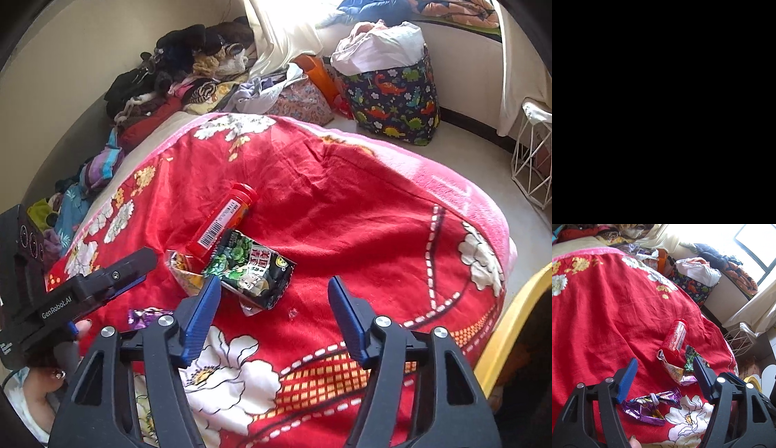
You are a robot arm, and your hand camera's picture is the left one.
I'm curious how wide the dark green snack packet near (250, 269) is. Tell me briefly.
Close to 4.4 cm.

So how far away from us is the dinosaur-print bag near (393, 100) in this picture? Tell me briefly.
Maybe 71.5 cm.

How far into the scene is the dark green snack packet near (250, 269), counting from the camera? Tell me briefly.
Roughly 16.5 cm.

